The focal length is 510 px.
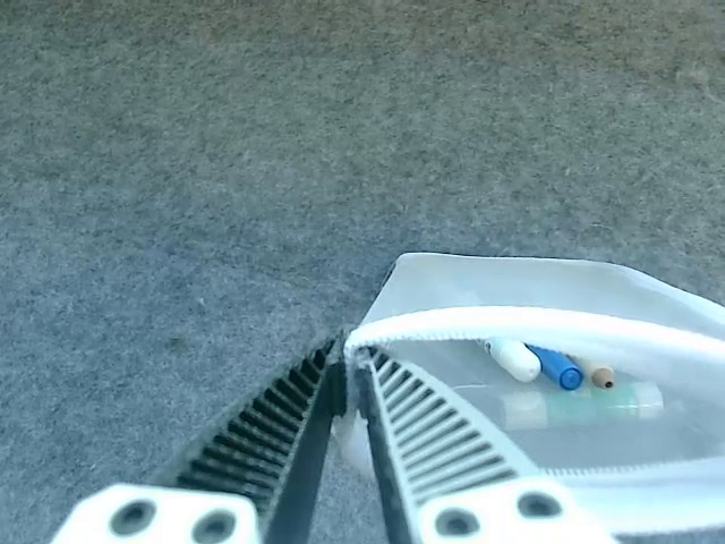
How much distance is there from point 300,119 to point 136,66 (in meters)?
0.115

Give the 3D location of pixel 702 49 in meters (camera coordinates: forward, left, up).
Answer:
(0.320, -0.213, 0.144)

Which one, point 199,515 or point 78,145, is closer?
point 199,515

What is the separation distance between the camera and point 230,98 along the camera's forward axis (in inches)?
12.64

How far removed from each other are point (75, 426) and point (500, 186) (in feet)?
0.878

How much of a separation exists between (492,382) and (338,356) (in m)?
0.138

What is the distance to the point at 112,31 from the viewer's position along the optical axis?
33.8cm

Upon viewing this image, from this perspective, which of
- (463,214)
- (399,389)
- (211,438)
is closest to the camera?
(211,438)

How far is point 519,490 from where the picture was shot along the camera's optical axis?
0.255 ft

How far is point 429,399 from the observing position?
4.34 inches

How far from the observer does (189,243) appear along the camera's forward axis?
295 mm

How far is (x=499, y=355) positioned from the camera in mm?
249

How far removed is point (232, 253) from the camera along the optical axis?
293mm

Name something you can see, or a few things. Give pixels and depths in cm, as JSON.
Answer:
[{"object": "translucent pouch", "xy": [514, 290], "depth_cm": 26.9}]

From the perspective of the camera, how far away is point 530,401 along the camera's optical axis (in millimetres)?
248

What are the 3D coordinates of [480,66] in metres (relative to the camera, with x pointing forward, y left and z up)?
(0.322, -0.073, 0.133)

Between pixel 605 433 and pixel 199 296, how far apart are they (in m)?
0.221

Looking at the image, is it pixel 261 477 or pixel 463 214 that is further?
pixel 463 214
